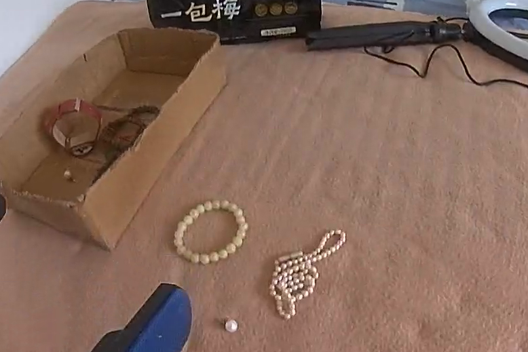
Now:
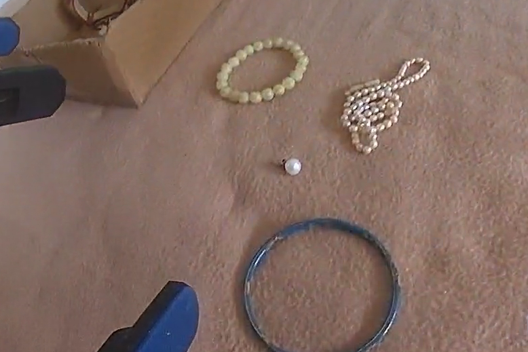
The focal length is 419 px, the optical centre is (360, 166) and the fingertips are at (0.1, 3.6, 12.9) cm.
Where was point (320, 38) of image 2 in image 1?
[260, 201]
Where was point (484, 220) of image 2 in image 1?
out of view
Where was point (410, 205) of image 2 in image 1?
out of view
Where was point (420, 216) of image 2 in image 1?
out of view
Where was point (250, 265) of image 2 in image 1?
out of view
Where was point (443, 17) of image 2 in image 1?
[366, 181]
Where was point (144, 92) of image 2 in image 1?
[116, 238]
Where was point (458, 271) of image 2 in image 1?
out of view
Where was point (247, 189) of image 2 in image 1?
[197, 339]
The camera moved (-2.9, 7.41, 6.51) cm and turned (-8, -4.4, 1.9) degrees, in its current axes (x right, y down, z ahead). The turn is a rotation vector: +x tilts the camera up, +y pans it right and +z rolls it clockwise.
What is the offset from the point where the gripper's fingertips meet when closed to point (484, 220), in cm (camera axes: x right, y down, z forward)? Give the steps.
Same point in image 1: out of view, so can't triangulate
Depth by eye ≈ 19.6 cm
Right of the camera ≈ 6.1 cm
Down from the camera ≈ 2.7 cm
Offset = (right, down, depth) - fingertips = (6.1, 2.7, 19.6) - (0.1, 3.6, 12.9) = (6.0, -0.9, 6.7) cm
Between the fingers? no
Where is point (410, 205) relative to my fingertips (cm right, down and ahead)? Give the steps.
Same point in image 1: out of view, so can't triangulate
Depth by eye ≈ 20.2 cm
Right of the camera = (x - centre x) * depth / focal length = (410 - 360) * 20.2 / 419 = 2.4 cm
Down from the camera = (y - centre y) * depth / focal length = (205 - 166) * 20.2 / 419 = 1.9 cm
Offset = (right, down, depth) - fingertips = (2.4, 1.9, 20.2) - (0.1, 3.6, 12.9) = (2.3, -1.7, 7.3) cm
Between the fingers? no
